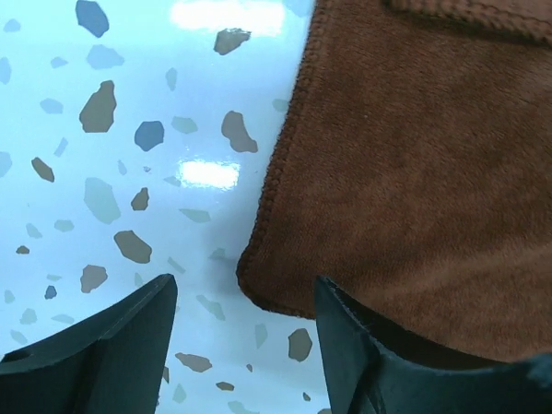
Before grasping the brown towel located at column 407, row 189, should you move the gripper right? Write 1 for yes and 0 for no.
1
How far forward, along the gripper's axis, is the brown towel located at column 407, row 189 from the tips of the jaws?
About 2.6 centimetres.
